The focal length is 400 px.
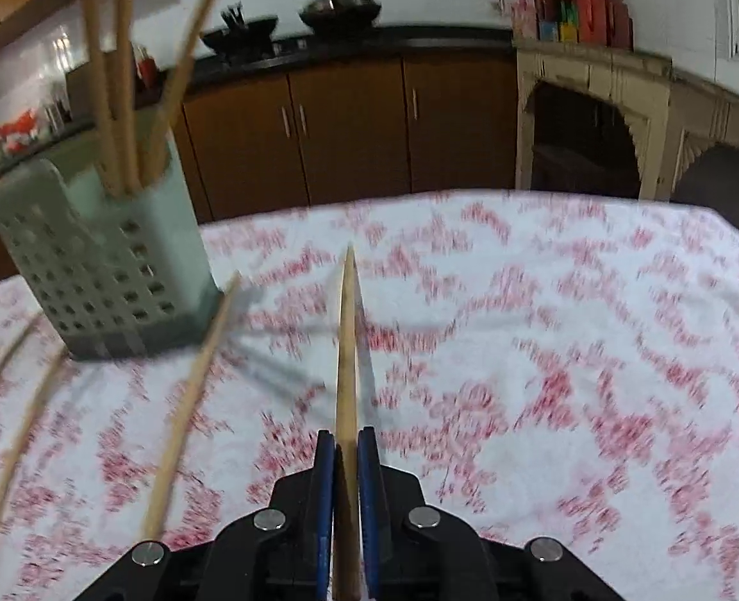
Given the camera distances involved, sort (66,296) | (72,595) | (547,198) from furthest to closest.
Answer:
(547,198)
(66,296)
(72,595)

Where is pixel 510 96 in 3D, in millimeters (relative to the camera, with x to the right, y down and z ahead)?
(511, -745, 1232)

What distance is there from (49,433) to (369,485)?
0.760 ft

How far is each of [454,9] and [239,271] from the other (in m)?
1.861

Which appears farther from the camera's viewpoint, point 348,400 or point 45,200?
point 45,200

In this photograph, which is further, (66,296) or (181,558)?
(66,296)

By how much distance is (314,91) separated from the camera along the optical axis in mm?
1195

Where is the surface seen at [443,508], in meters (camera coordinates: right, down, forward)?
(0.032, 0.085, 0.146)

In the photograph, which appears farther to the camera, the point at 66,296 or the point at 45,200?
the point at 66,296

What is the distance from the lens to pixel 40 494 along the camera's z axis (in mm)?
146

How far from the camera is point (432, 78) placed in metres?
1.193

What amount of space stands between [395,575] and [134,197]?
0.668 feet

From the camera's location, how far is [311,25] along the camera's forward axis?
4.146 feet

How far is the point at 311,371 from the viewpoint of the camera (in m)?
0.215

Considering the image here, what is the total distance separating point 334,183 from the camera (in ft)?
4.612

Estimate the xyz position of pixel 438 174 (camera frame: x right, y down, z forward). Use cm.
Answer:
(26.0, -47.3, 141.9)

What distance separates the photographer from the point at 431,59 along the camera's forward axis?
115.2 centimetres

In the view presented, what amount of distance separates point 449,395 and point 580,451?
0.073 meters

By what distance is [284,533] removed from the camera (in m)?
0.065

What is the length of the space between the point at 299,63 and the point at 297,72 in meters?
0.036

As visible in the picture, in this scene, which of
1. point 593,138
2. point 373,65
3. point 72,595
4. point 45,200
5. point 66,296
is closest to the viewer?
point 72,595

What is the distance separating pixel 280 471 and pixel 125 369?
0.139 m

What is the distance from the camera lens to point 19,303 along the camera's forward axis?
319mm
